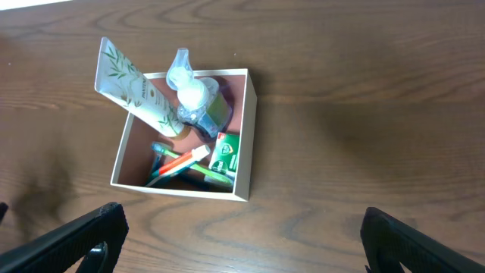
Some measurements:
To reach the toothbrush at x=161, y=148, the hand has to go left.
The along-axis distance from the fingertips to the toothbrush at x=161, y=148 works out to three hundred sixteen millimetres.
